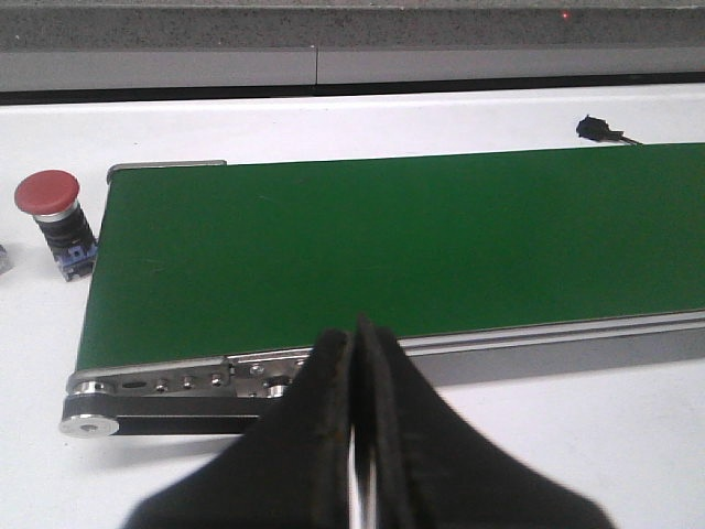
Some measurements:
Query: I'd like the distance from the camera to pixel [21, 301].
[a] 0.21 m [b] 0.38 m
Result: [b] 0.38 m
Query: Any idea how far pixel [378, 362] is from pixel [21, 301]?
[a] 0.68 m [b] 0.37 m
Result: [b] 0.37 m
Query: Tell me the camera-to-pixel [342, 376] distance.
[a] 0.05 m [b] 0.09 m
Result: [b] 0.09 m
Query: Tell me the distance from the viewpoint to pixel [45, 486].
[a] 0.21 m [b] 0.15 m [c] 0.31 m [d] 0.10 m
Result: [c] 0.31 m
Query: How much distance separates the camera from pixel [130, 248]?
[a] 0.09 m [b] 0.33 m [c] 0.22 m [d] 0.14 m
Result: [b] 0.33 m
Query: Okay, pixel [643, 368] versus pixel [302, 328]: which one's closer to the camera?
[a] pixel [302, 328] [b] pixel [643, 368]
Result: [a] pixel [302, 328]
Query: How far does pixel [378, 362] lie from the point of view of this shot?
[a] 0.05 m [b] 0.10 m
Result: [b] 0.10 m
